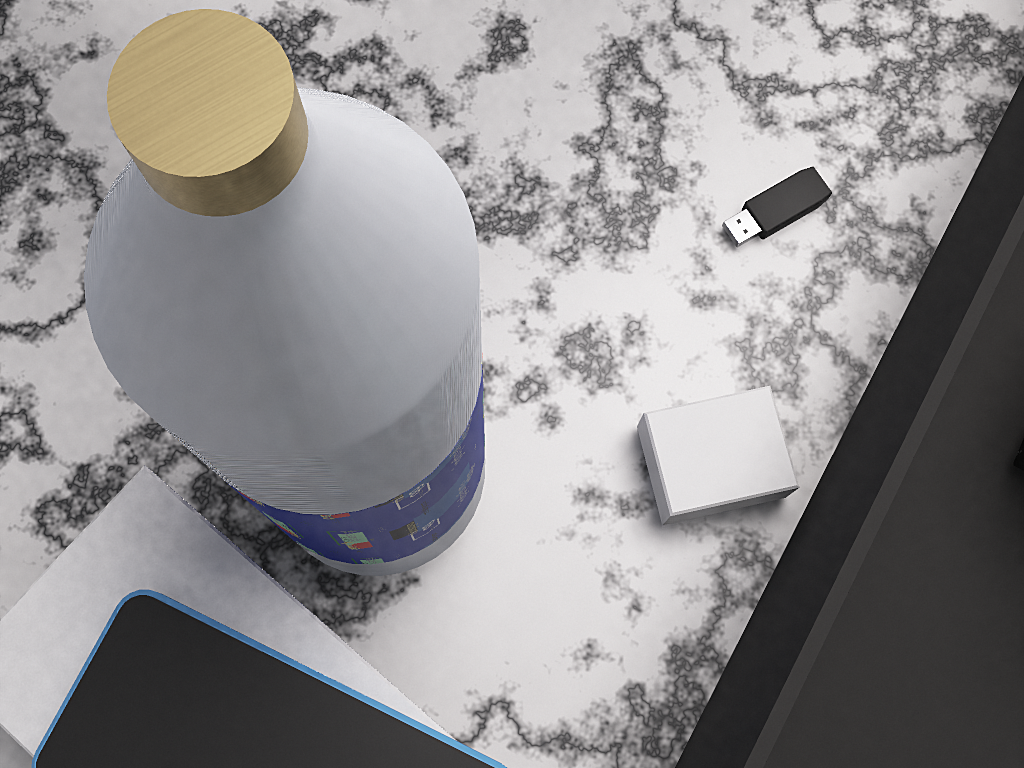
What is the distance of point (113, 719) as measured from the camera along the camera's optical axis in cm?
39.9

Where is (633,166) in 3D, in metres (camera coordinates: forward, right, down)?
(0.532, 0.053, -0.096)

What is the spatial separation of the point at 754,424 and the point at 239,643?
0.694 feet

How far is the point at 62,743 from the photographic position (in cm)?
39.7

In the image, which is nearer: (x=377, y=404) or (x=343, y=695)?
(x=377, y=404)

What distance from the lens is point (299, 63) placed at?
54.3 centimetres

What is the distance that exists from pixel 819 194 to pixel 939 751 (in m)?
0.232

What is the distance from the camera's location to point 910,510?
49.1cm

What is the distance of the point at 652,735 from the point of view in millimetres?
469

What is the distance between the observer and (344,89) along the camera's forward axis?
21.25 inches

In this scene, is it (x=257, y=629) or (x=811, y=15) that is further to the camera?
(x=811, y=15)

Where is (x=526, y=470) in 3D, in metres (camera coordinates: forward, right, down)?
(0.496, 0.006, 0.035)

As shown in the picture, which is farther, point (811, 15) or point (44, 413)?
point (811, 15)

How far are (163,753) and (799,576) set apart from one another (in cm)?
22.4

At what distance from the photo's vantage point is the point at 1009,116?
523 mm

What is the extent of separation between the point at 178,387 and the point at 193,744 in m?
0.193

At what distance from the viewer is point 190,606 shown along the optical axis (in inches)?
16.42
